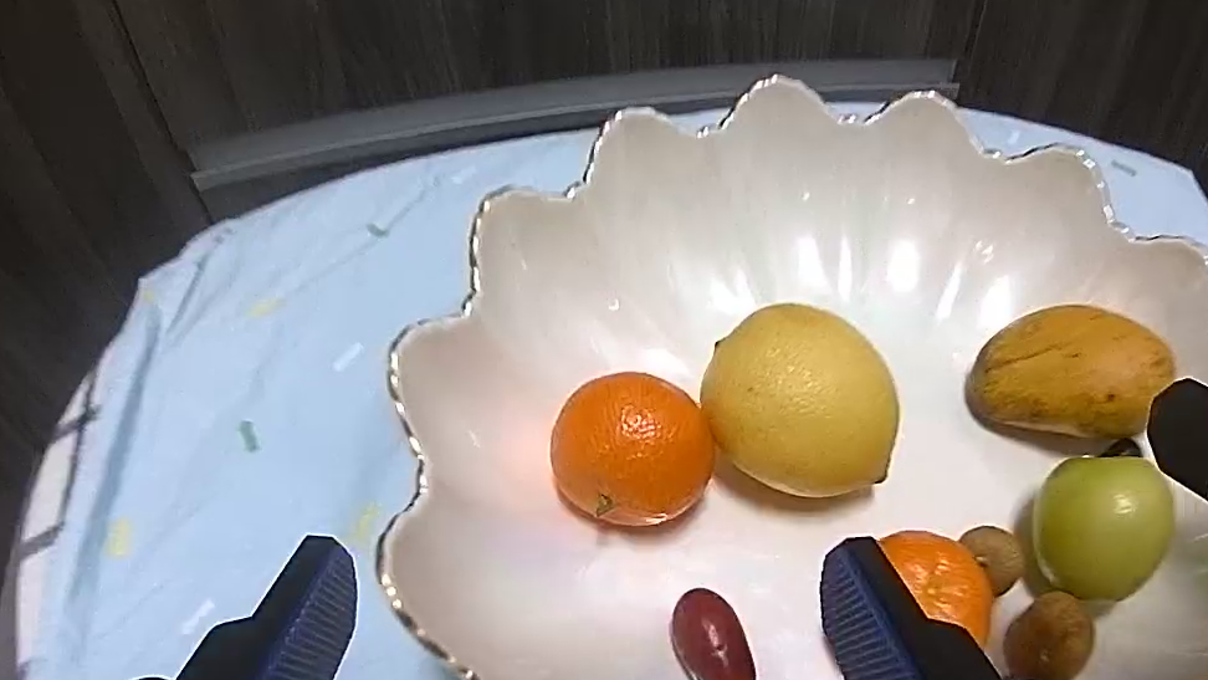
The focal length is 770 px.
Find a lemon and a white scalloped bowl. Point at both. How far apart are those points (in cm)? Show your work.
Lemon: at (799, 403), depth ≈ 20.6 cm
White scalloped bowl: at (931, 240), depth ≈ 27.5 cm
Difference in the image plane ≈ 9.5 cm
Depth difference = 27.5 - 20.6 = 6.9 cm
Distance = sqrt(difference in the image plane^2 + depth difference^2) = sqrt(9.5^2 + 6.9^2) = 11.7 cm
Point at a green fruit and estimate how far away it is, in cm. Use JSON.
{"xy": [1104, 521], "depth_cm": 18.0}
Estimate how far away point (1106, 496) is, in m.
0.181
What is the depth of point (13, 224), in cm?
49.2
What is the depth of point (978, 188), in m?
0.266
